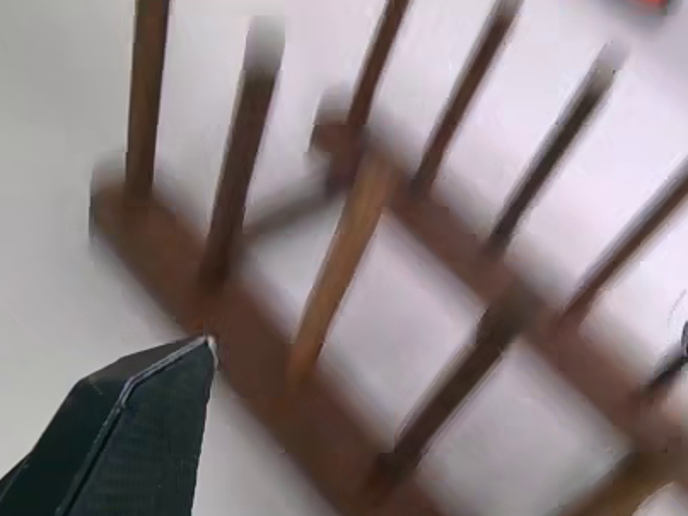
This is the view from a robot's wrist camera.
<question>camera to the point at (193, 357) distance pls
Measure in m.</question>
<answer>0.096</answer>
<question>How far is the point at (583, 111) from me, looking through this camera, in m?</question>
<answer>0.219</answer>
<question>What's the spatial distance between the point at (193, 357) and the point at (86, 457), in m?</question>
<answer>0.031</answer>
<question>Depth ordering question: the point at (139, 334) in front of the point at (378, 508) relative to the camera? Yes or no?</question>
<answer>no</answer>
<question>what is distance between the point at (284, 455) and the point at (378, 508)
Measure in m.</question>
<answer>0.030</answer>
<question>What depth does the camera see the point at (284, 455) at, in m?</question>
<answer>0.183</answer>
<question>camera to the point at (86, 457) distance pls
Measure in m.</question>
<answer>0.066</answer>
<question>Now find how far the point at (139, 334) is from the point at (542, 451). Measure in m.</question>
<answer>0.126</answer>
